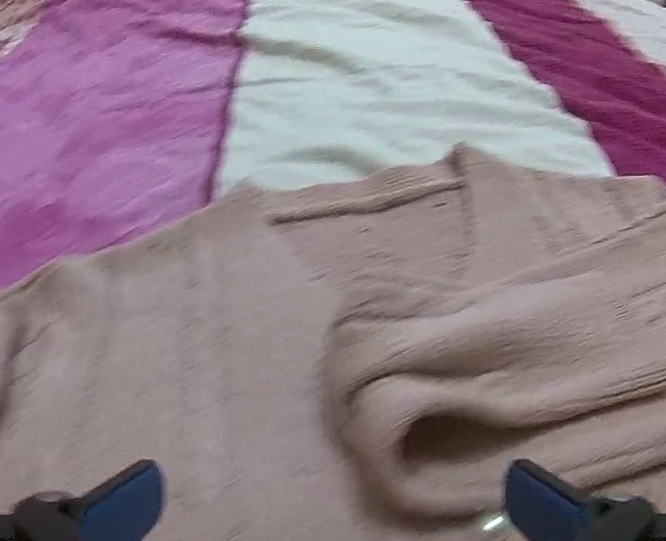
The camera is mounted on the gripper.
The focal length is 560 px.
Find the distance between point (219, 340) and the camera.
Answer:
About 26.7 centimetres from the camera.
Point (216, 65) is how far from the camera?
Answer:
It's roughly 54.6 centimetres from the lens.
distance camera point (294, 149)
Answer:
Point (294, 149) sits about 40.2 centimetres away.
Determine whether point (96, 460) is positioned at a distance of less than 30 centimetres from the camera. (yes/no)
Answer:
yes
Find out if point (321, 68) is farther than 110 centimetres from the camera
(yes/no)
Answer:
no
